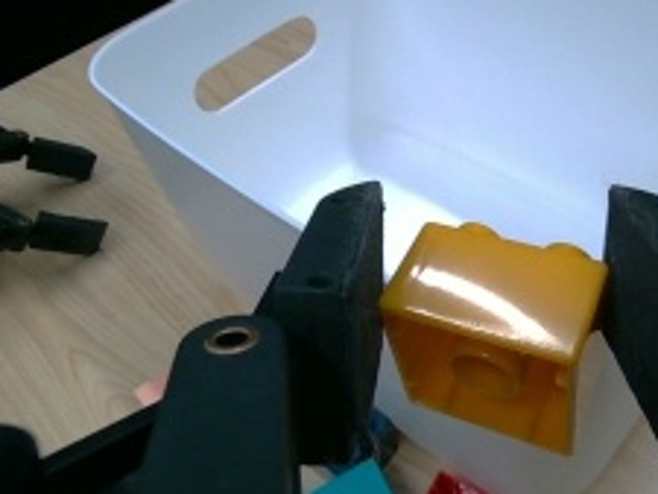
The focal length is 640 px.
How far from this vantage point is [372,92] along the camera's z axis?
1.337ft

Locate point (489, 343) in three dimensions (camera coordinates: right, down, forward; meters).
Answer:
(0.024, 0.014, 0.093)

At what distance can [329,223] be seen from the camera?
3.70 inches

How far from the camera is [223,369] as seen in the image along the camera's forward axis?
2.74 inches

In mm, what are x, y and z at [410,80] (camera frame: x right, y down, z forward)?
(52, -105, 394)

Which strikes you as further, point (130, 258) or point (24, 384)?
point (130, 258)

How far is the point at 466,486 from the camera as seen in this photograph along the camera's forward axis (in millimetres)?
254

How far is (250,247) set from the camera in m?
0.258

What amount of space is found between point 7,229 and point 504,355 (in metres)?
0.366

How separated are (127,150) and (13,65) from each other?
487 millimetres

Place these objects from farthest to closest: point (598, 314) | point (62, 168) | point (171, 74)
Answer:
point (62, 168)
point (171, 74)
point (598, 314)

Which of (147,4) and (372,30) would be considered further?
(147,4)

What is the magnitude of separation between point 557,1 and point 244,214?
181 millimetres

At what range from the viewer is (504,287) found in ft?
0.315

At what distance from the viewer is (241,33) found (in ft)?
1.124

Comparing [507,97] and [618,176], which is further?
[507,97]

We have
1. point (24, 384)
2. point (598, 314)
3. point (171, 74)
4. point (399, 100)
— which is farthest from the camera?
point (399, 100)

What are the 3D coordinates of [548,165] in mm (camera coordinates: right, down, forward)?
(128, -48, 353)

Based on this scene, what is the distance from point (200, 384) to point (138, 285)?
1.163 ft

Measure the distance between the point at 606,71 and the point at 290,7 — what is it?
0.174 metres

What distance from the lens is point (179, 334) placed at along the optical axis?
374 millimetres

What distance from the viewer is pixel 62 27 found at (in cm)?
90.7

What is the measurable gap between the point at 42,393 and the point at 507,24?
1.029 feet
